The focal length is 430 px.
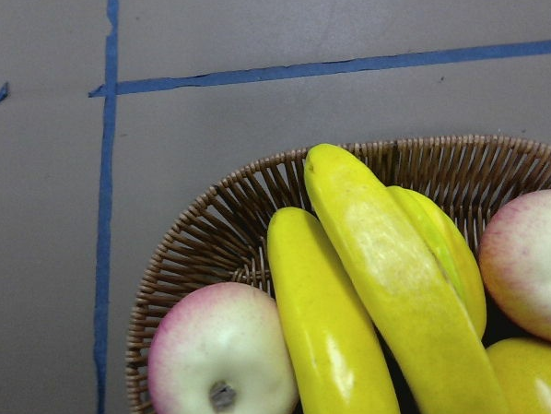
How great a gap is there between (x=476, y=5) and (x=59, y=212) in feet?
1.105

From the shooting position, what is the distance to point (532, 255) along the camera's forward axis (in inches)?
7.90

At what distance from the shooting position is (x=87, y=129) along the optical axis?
0.318 meters

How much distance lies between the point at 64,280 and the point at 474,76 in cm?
32.1

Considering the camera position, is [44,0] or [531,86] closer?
[531,86]

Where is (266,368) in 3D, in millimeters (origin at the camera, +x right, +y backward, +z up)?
(-4, -197, -74)

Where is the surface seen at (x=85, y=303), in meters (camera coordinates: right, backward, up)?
(-0.132, -0.296, -0.067)

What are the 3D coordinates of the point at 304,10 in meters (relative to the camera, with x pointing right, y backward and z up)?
(0.022, -0.317, 0.147)

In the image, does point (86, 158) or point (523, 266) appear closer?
point (523, 266)

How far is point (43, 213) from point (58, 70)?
0.112 m

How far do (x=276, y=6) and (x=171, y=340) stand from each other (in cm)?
24.9

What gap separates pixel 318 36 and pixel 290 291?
0.200 m

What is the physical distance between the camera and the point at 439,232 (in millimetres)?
218

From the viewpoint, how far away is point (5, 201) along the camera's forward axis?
315mm

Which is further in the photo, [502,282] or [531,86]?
[531,86]

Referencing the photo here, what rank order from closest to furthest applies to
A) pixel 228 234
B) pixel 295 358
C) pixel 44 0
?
pixel 295 358 < pixel 228 234 < pixel 44 0

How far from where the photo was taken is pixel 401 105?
29.7 centimetres

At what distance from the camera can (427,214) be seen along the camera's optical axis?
22.1 centimetres

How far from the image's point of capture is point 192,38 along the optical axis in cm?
32.2

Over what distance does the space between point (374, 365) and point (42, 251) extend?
0.245 metres

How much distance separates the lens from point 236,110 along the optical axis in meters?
0.309

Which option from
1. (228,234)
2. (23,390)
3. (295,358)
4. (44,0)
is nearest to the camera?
(295,358)

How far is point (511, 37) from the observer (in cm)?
29.7
